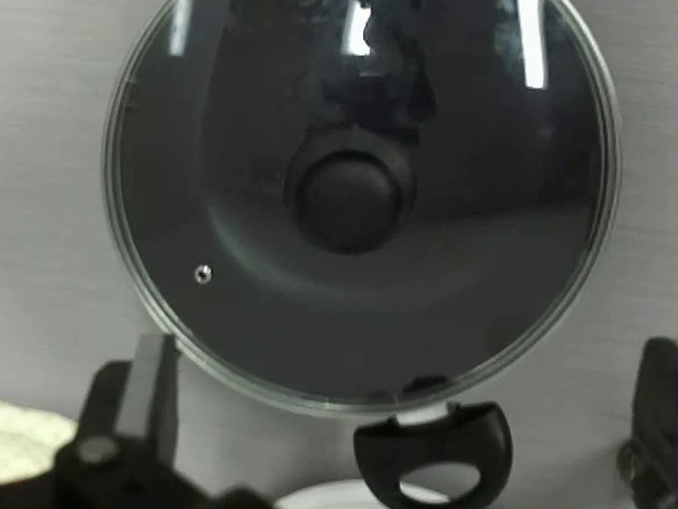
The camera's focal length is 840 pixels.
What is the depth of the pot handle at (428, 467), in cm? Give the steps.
True size ≈ 8.1 cm
Endpoints: (365, 483), (512, 448)
Size in the image = sqrt((512 - 365)^2 + (483 - 448)^2) = 151 px
Depth = focal length * true size / size in the image = 840 * 8.1 / 151 = 45.1 cm
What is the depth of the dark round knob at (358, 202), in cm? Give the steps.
True size ≈ 4.9 cm
Endpoints: (294, 202), (403, 202)
Size in the image = 403 - 294 = 109 px
Depth = focal length * true size / size in the image = 840 * 4.9 / 109 = 37.8 cm
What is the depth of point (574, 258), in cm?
40.4
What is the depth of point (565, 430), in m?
0.551
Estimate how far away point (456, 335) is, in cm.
45.3
